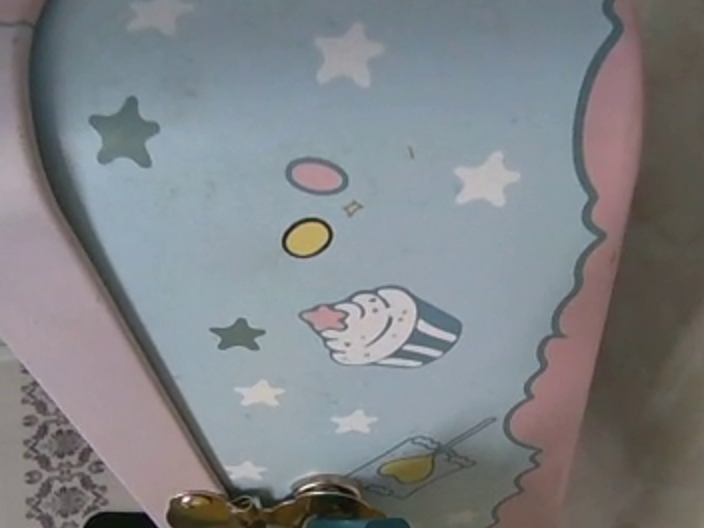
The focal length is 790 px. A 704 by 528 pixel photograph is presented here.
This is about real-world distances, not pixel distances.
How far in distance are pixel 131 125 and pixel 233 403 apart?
44mm

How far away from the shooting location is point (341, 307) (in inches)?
3.77

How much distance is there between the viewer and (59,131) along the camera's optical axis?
0.080m

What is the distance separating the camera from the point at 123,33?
8.1 centimetres

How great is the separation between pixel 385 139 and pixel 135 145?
0.024 m

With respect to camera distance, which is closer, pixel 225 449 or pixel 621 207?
pixel 621 207

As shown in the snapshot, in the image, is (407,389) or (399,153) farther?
(407,389)

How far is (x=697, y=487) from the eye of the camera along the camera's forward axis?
0.173 m

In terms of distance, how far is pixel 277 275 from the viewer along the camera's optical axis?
0.300 feet

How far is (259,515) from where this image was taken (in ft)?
0.424

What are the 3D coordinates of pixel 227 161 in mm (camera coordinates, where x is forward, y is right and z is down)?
(80, -12, -10)

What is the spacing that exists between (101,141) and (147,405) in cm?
4.1

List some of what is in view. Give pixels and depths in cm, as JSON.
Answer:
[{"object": "key", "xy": [239, 517], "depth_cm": 12.8}, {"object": "tin", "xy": [331, 149], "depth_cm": 8.0}]

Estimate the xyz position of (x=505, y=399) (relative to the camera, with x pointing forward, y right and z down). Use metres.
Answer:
(0.109, 0.022, 0.019)

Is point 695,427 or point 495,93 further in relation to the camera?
point 695,427

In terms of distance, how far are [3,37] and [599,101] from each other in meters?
0.057

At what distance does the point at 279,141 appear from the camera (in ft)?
0.260

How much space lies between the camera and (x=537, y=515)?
0.134 m
